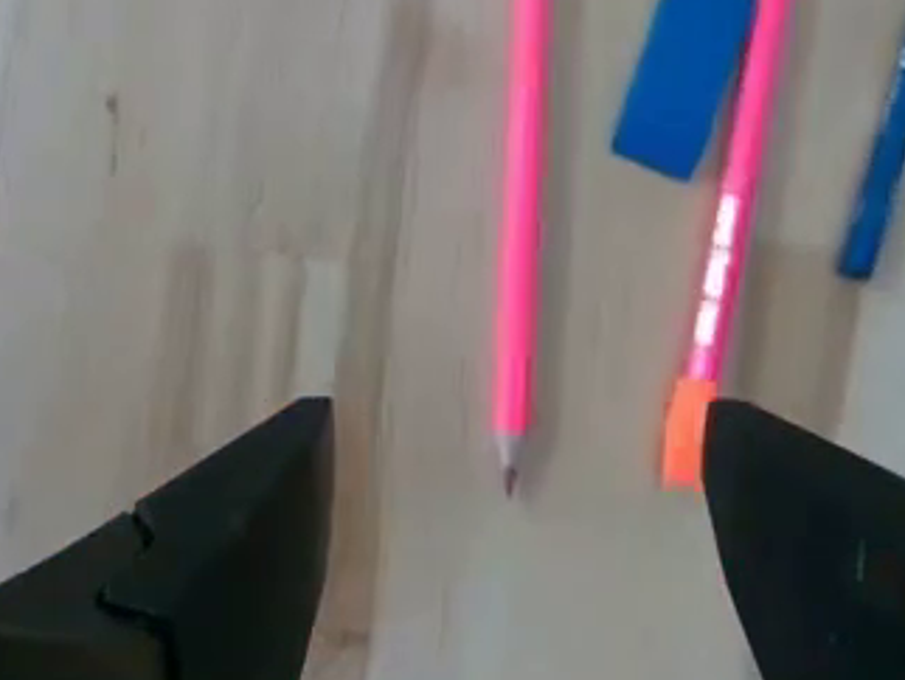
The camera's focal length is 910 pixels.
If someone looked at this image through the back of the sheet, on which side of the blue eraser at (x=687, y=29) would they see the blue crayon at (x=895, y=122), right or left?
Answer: left
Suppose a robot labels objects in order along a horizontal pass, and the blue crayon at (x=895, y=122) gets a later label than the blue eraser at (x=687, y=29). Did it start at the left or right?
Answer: left
